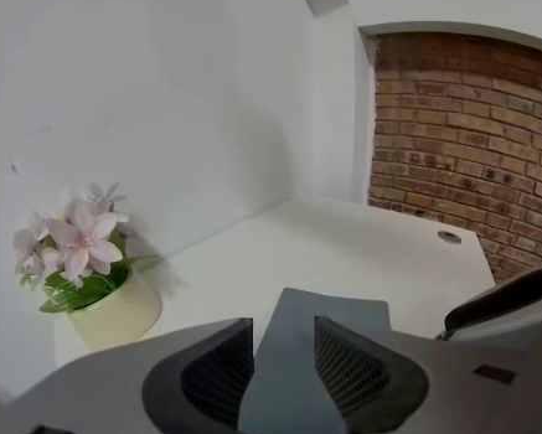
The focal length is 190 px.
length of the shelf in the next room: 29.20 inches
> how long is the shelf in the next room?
29.20 inches
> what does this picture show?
a robot gripper over a white desk with a dark grey flat rectangular item and a pot of pink flowers on it, near a white wall and a brick wall.
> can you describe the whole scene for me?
a white desk sits in a corner against a plain white wall, with an arched section of red-brown brick on the right. on the desk there's a cream pot of pale pink flowers with green leaves on the left and a flat dark grey rectangular item near the middle. two dark ridged gripper fingers stick up at the bottom, and part of a dark and light object shows at the right edge.
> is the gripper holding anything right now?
no, it doesn't seem to be holding anything
> Quick sanity check: the notebook near <295, 382> more than 0.3 m out from the camera? (Y/N)
N
